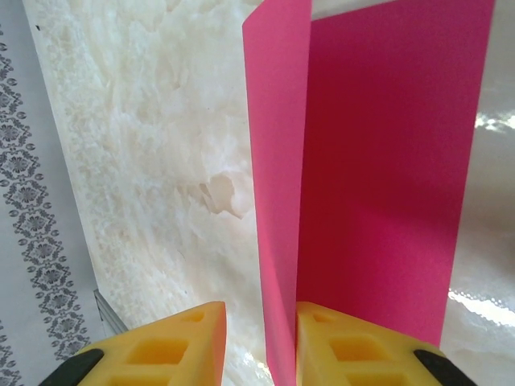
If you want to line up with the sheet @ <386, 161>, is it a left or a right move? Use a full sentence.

To reach the sheet @ <386, 161>, the hand has to go right.

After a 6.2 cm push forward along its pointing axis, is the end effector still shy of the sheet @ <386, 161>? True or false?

false

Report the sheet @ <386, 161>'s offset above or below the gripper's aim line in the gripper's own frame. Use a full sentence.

The up/down offset of the sheet @ <386, 161> from the tool axis, in the gripper's frame, is 3.7 cm up.

